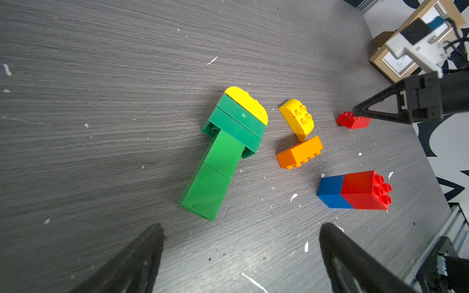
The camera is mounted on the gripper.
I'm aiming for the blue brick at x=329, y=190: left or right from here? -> Hmm, right.
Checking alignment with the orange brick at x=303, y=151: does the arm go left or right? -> Right, I think.
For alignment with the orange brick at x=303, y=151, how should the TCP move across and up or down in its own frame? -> It's 86 millimetres right and 22 millimetres down.
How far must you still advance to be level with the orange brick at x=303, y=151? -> 125 millimetres from the fingertips.
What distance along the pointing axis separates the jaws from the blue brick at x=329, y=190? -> 119 millimetres from the fingertips.
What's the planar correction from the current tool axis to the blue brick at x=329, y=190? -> Shift 131 millimetres right and 79 millimetres down.
